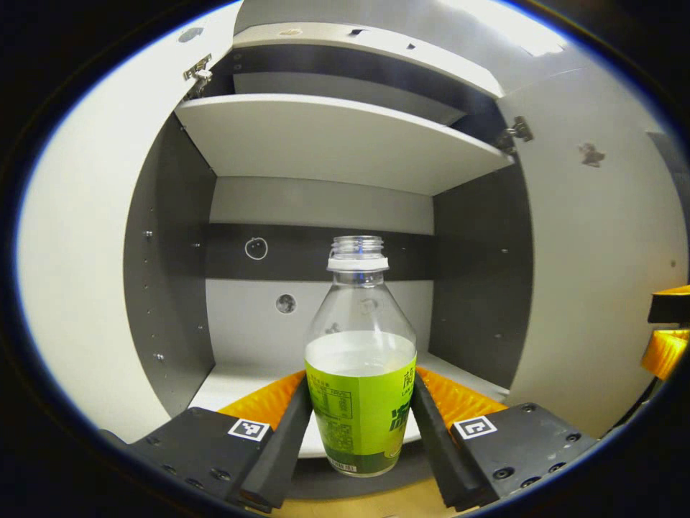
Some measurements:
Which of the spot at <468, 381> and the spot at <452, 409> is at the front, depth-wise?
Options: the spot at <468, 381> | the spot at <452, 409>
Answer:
the spot at <452, 409>
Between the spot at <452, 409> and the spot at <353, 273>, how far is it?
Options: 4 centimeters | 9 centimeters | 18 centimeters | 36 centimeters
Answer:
9 centimeters
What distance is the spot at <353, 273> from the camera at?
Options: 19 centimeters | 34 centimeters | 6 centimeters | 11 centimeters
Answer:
11 centimeters
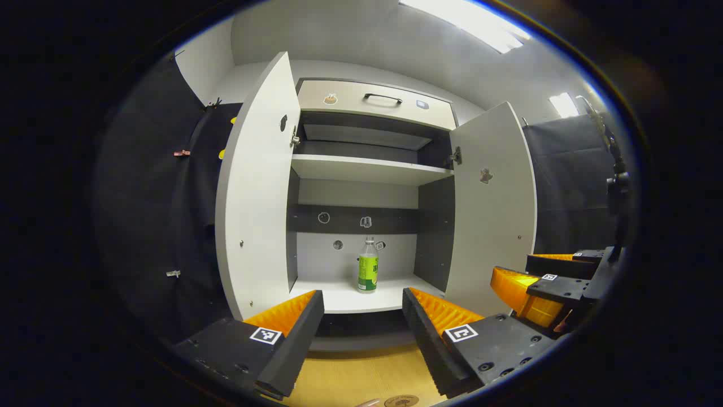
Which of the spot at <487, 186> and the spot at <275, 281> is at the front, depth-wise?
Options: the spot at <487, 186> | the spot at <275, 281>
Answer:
the spot at <275, 281>
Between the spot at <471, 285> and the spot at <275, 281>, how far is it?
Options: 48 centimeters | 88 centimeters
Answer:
48 centimeters
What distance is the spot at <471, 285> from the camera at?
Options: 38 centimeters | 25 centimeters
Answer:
38 centimeters
